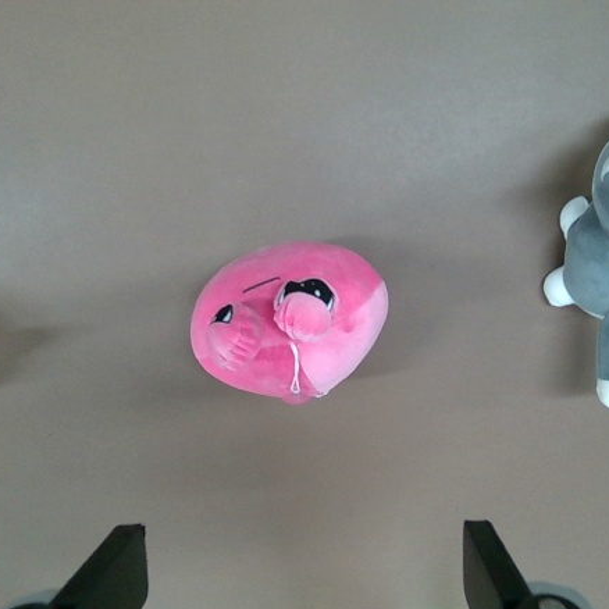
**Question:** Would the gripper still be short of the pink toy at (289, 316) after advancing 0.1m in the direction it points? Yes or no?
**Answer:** yes

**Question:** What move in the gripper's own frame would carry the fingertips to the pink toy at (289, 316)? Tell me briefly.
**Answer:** It's 2.5cm left, 4.7cm up and 24.1cm forward.

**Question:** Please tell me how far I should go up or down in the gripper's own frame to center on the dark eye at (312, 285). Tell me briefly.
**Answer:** Move 6.9cm up.

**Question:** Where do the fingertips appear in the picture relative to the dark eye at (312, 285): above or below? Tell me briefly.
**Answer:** The fingertips appear below the dark eye at (312, 285) in the picture.

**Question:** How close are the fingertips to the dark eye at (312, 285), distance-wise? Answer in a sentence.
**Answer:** The straight-line distance between the gripper tips and the dark eye at (312, 285) is 26.6cm.

